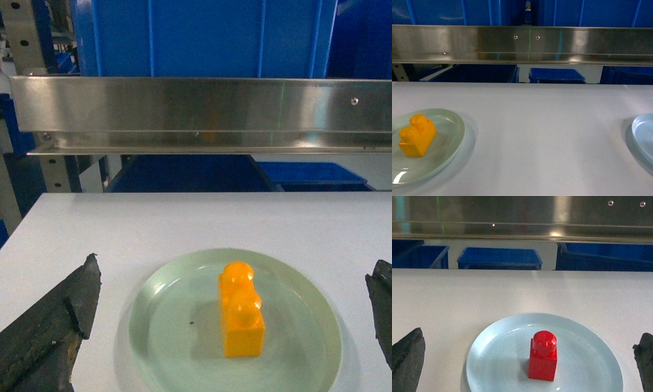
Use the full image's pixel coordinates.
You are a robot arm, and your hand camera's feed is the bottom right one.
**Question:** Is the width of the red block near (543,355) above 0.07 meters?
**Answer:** no

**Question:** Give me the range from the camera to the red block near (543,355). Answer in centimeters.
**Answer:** around 29.0 centimeters

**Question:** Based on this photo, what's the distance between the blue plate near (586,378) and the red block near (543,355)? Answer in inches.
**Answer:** around 2.6 inches

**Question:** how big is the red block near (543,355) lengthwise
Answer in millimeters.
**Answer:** around 61 millimeters

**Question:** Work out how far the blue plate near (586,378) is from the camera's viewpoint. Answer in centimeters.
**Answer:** around 30.7 centimeters

